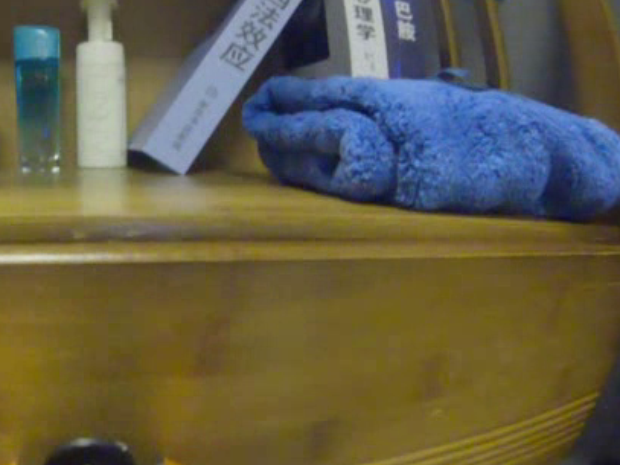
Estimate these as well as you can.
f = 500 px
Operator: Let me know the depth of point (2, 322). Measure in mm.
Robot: about 104 millimetres
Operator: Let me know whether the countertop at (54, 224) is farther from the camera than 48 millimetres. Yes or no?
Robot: yes
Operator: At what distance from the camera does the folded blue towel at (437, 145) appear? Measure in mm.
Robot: about 183 millimetres
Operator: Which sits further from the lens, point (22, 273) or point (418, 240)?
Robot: point (418, 240)
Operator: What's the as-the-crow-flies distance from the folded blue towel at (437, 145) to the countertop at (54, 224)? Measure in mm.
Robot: about 138 millimetres
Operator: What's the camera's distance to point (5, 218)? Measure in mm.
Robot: about 113 millimetres
